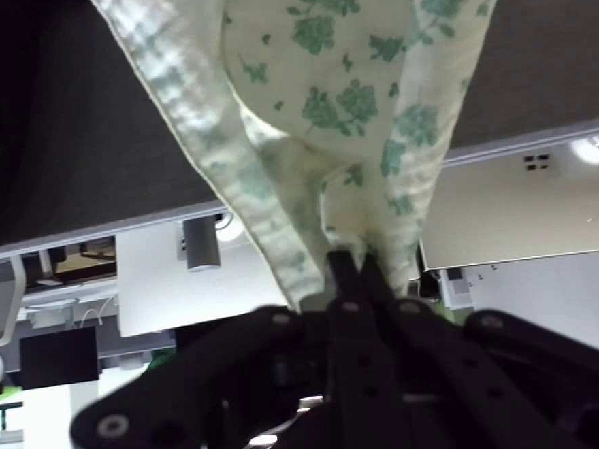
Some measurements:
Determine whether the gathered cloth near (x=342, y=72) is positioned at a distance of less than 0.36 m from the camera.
yes
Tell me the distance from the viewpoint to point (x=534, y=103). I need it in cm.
around 52.4 cm
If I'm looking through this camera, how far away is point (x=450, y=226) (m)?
around 0.828 m
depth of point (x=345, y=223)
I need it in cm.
around 17.5 cm
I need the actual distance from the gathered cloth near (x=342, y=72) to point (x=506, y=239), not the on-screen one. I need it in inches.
around 28.2 in
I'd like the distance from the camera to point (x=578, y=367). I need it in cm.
around 10.8 cm
